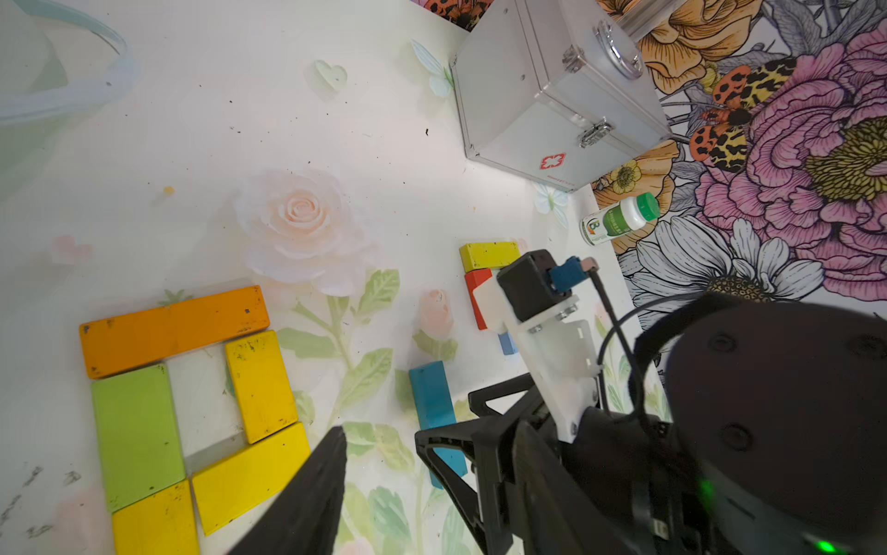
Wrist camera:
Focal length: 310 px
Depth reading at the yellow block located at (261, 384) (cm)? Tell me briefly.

It's 20.1 cm away.

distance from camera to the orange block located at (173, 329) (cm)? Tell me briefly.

Looks like 18.5 cm.

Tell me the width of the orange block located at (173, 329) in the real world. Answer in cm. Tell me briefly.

Looks like 2.8 cm.

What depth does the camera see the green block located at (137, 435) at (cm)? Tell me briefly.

It's about 16.3 cm away.

